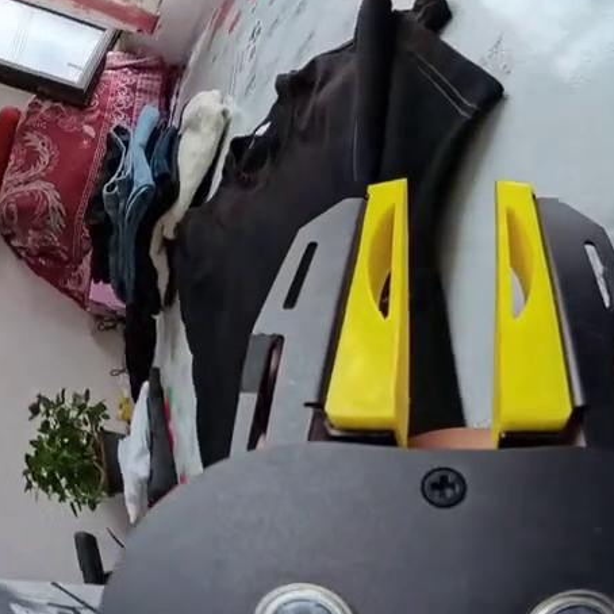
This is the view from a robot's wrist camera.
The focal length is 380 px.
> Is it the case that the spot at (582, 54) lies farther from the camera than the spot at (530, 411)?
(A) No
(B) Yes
B
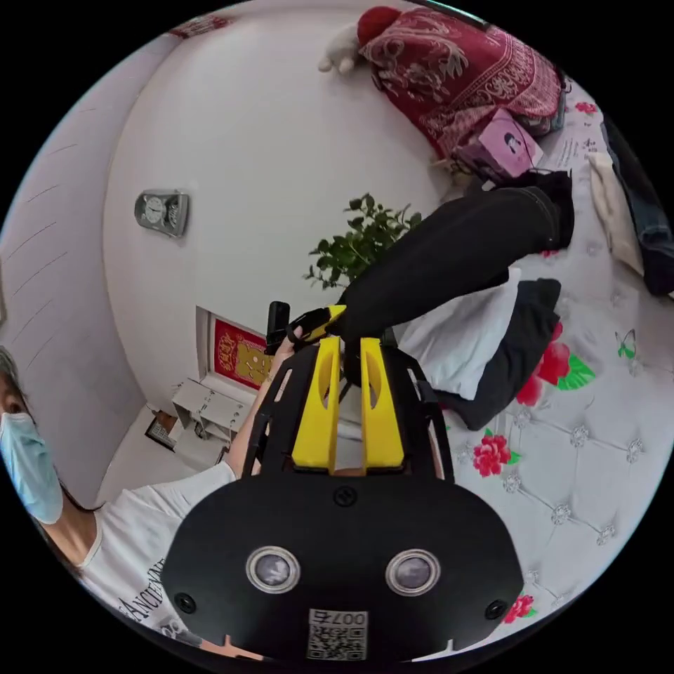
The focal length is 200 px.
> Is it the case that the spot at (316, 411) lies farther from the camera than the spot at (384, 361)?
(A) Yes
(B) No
B
